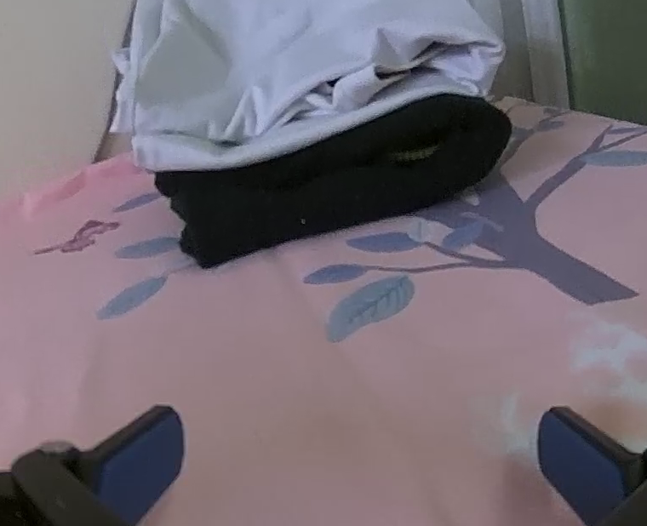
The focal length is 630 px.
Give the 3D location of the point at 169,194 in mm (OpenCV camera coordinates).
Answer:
(-81, -36, 331)

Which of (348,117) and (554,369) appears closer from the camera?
(554,369)

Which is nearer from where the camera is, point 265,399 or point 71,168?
point 265,399

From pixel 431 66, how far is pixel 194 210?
143mm

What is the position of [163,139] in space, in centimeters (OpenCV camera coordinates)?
(-8.2, -6.2, 31.4)

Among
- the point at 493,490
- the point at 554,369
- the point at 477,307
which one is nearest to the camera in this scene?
the point at 493,490

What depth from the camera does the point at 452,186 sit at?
0.308 meters

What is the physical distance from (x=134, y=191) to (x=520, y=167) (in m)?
0.305

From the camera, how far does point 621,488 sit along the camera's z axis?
8.9cm

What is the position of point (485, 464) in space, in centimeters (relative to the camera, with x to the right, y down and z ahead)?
(4.2, 5.3, 16.0)

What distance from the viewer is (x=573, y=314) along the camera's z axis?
208mm

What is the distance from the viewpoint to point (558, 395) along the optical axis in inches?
6.94

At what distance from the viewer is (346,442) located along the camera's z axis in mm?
181

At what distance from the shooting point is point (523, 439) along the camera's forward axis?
0.165 metres

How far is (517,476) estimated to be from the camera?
0.505 ft

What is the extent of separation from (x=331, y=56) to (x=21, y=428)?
0.241 metres

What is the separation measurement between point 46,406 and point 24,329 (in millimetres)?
85

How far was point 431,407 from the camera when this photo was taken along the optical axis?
18.6cm

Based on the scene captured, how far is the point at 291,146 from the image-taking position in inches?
12.37

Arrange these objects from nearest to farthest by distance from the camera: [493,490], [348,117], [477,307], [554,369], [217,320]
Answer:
[493,490] < [554,369] < [477,307] < [217,320] < [348,117]

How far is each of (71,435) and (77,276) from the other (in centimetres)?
15.8

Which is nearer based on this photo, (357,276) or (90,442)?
(90,442)

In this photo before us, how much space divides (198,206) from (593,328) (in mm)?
199
